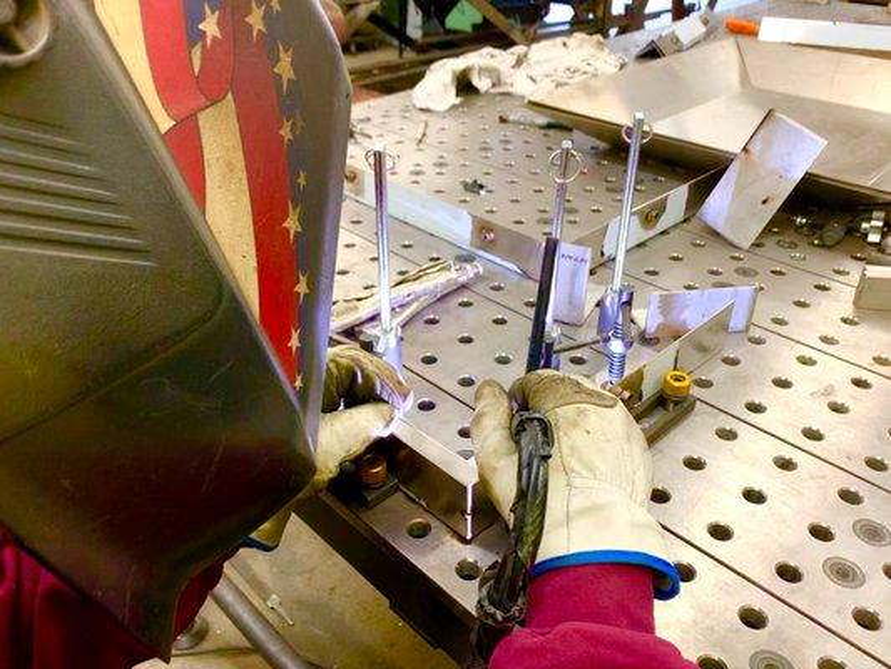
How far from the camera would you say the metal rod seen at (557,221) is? 99.5 cm
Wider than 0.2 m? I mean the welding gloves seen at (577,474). No
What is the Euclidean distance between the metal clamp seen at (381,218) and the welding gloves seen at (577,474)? 29.3 cm
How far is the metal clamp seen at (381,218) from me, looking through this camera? 100.1 cm
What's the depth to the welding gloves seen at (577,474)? 87.6 cm
